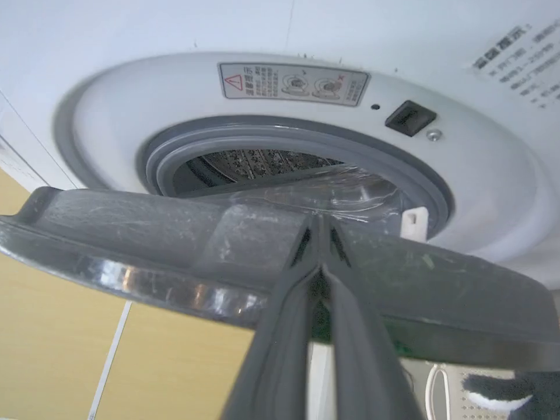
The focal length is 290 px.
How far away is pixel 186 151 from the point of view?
0.242 m

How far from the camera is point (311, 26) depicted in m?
0.109

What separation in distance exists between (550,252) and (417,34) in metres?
0.317

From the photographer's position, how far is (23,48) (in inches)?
6.22

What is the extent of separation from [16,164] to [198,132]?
0.246m

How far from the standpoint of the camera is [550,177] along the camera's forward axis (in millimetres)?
163

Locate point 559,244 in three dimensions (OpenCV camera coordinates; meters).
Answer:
(0.278, 0.035, 0.250)

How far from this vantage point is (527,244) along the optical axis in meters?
0.269

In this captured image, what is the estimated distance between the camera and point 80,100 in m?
0.211

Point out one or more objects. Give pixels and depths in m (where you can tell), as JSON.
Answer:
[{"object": "blue-grey rubber gasket", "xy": [293, 137], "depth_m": 0.202}, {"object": "door", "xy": [118, 233]}, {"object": "washer", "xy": [556, 192], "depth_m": 0.176}]

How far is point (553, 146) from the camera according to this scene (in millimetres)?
137

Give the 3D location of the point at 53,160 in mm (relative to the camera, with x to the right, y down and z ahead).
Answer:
(-216, -47, 296)

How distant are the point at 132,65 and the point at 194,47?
0.061 metres

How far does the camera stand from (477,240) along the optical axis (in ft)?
1.038

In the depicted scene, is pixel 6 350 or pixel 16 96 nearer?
pixel 16 96

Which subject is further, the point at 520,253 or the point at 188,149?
the point at 520,253

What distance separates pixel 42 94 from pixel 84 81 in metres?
0.043
